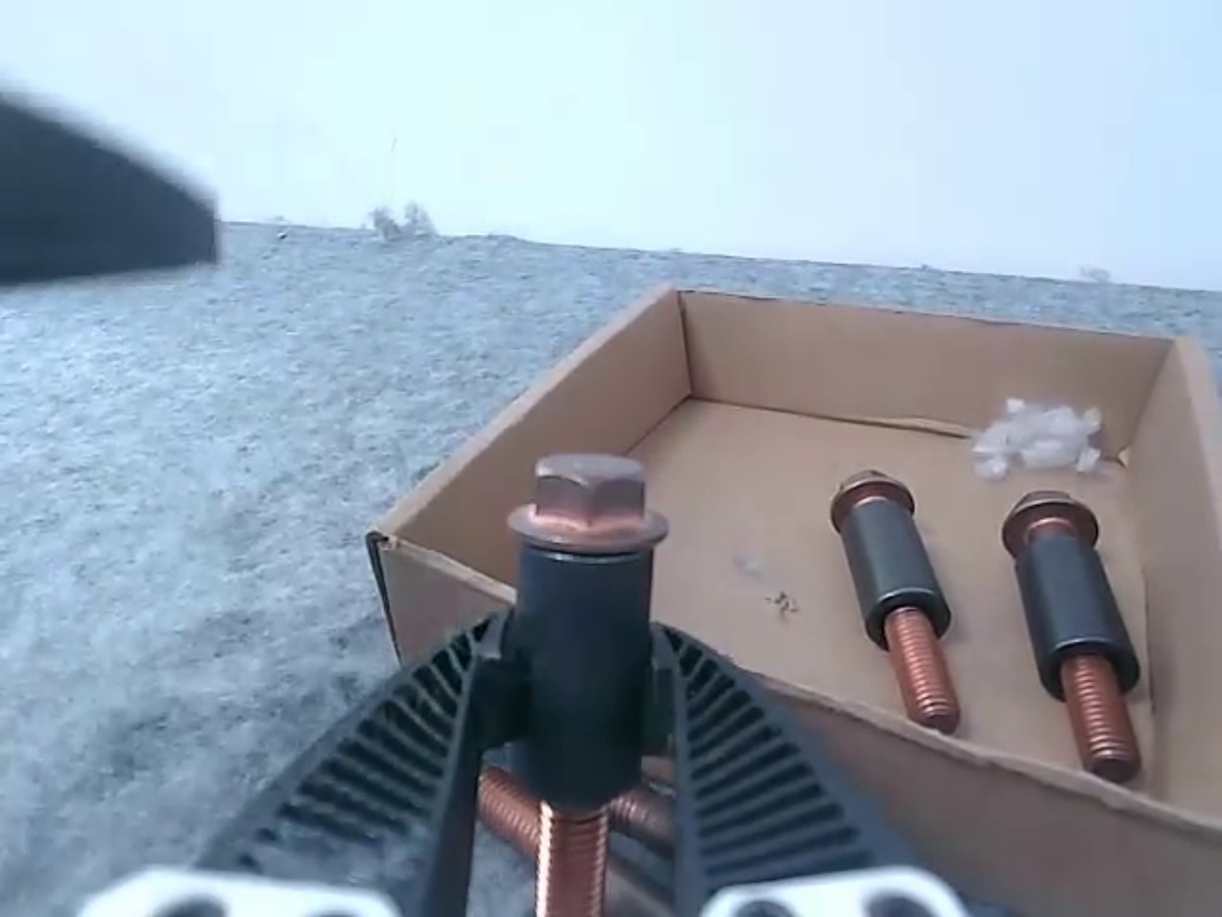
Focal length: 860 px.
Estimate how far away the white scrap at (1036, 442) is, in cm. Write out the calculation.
Physical size ~ 1.8 cm
Edges: (1034, 404), (1039, 469)
Size in the image = sqrt((1039 - 1034)**2 + (469 - 404)**2) = 65 px
Depth = focal length * physical size / size in the image = 860 * 1.8 / 65 = 23.8 cm
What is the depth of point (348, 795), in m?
0.084
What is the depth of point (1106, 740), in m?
0.158
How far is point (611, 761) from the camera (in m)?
0.114
